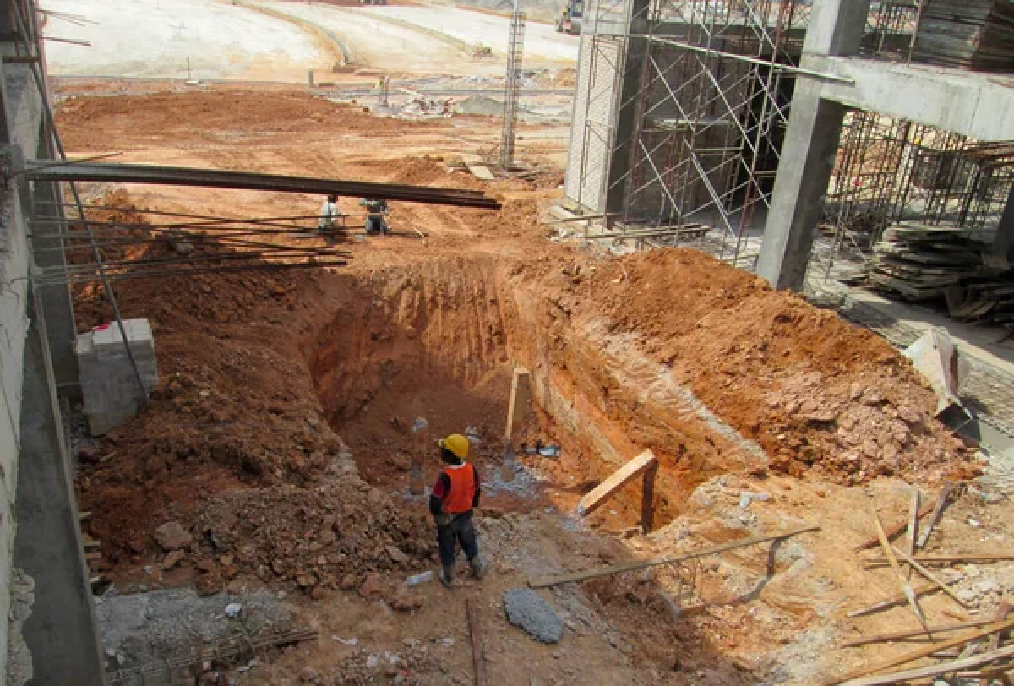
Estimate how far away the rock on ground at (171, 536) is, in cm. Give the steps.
Opposite edges: (154, 536), (192, 536)
Real size ≈ 34.9 cm
Size in pixels = 192 − 154 = 38 px
Focal length ≈ 780 px
Distance = focal length × real size / size in pixels = 780 × 34.9 / 38 = 716.4 cm
